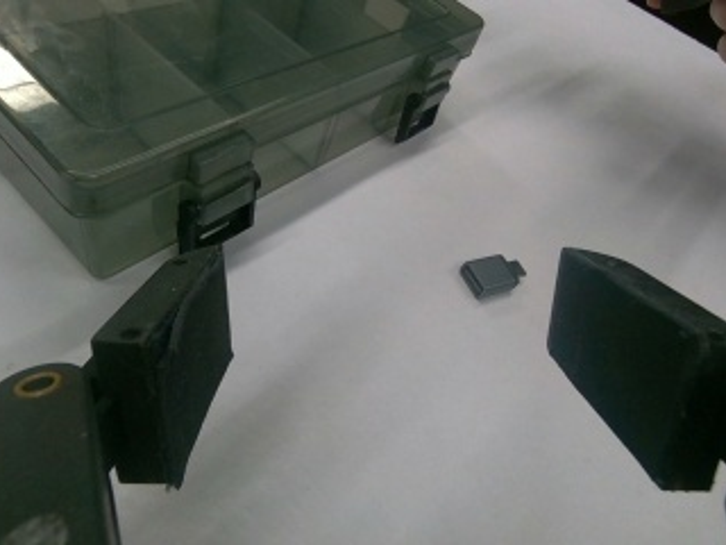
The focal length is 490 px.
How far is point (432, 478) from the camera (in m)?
0.14
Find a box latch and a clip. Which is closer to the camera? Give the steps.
Box latch: pixel (216, 210), depth ≈ 14.6 cm
Clip: pixel (488, 275), depth ≈ 18.8 cm
Compare the depths: 14.6 < 18.8
Closer: box latch
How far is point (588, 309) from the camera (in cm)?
9.3
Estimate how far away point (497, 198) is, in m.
0.23
